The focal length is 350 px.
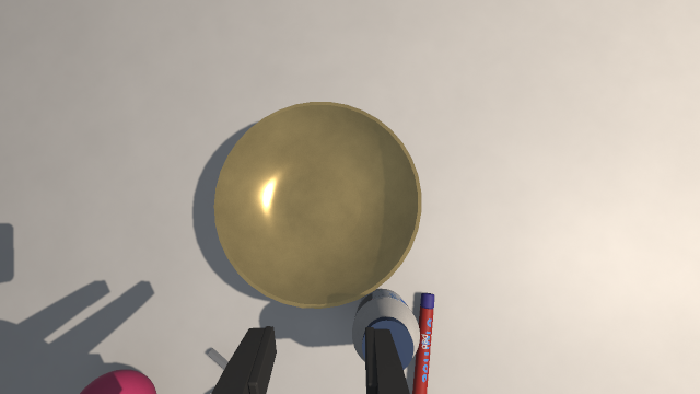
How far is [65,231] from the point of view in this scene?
0.346m

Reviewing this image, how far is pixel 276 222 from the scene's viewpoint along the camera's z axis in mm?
329

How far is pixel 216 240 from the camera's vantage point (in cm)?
33.5

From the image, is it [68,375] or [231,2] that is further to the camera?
[231,2]

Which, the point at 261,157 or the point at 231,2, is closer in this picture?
the point at 261,157

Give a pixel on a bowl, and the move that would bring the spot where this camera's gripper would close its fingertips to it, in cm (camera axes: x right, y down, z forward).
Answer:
(317, 205), offset (-2.2, -3.4, 22.6)

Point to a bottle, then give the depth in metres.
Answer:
[386,321], 0.206 metres

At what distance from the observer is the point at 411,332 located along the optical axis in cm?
22.3

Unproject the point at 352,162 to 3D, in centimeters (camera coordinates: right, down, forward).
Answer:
(0.3, -3.3, 33.2)

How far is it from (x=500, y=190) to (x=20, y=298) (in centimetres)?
47.0

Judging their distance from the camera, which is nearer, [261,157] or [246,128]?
[261,157]

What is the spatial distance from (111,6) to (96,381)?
1.242 ft

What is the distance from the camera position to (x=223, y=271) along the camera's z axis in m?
0.329

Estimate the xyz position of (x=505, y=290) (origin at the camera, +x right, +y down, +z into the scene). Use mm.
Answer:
(139, 83, 311)

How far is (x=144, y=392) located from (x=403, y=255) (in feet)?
0.778

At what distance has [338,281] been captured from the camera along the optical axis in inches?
11.77

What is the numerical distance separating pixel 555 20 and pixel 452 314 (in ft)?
1.005

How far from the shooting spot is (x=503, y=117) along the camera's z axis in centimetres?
33.7

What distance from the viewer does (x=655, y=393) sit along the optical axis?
0.290 m

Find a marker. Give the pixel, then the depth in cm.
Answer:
[424, 344], 29.6 cm
